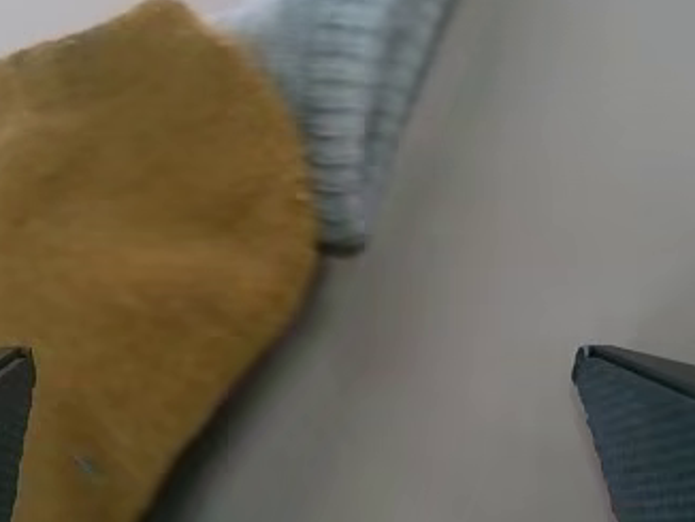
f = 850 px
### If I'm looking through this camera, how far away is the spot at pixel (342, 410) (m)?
0.128 meters

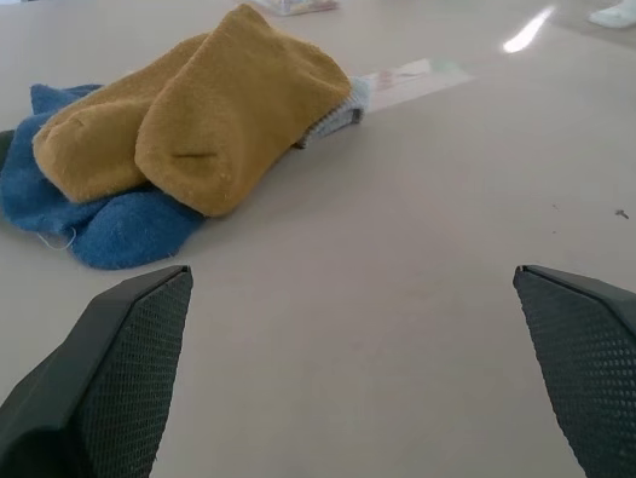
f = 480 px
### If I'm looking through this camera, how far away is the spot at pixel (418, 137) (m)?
0.345 meters

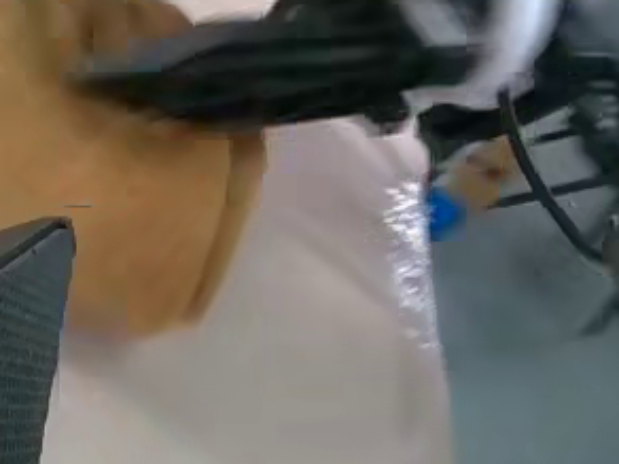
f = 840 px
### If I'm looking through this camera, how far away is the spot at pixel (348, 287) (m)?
0.255 meters

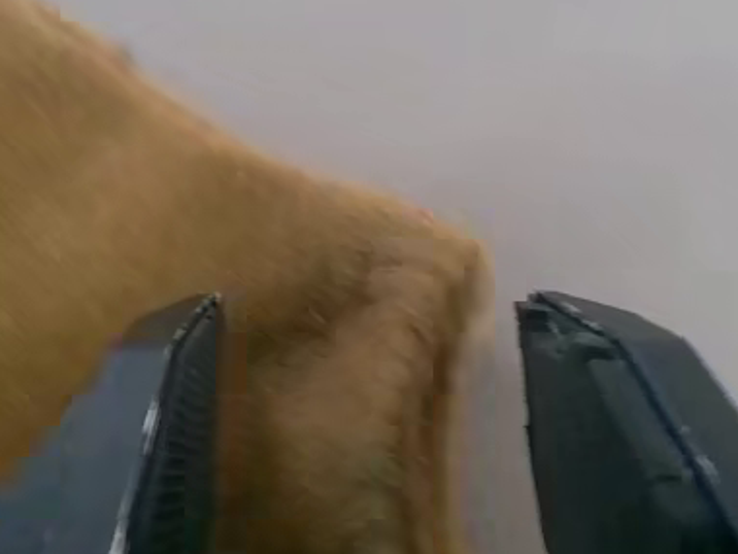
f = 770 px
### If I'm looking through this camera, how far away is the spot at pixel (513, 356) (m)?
0.103 meters

